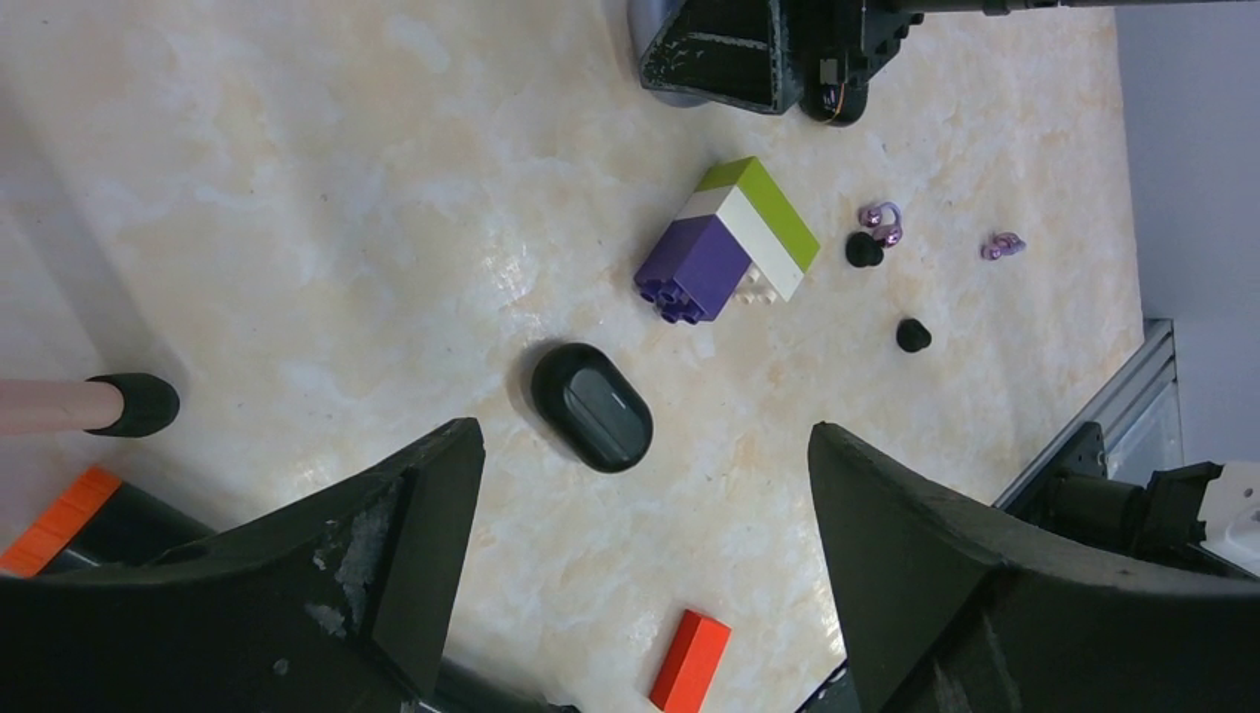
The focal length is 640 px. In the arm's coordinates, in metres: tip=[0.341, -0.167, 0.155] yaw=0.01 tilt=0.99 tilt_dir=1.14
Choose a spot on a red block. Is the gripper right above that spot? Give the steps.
Red block: pixel (702, 637)
Spot straight below the gripper: (456, 397)
Error right in the picture ≈ 0.128 m
Error up in the picture ≈ -0.130 m
Picture right, in the arm's axes = (cos(yaw), sin(yaw)) = (cos(0.01), sin(0.01)) = (1.000, 0.010)
Picture up, in the arm's axes = (-sin(yaw), cos(yaw)) = (-0.010, 1.000)
Move = error right × picture right + error up × picture up = 0.128 × (1.000, 0.010) + (-0.130) × (-0.010, 1.000) = (0.129, -0.129) m
Target = tip + move = (0.341, -0.167) + (0.129, -0.129) = (0.470, -0.296) m
Distance to move = √(0.129² + (-0.129)²) = 0.182 m
Lined up (within 0.02 m)? 0.182 ≥ 0.02, so no
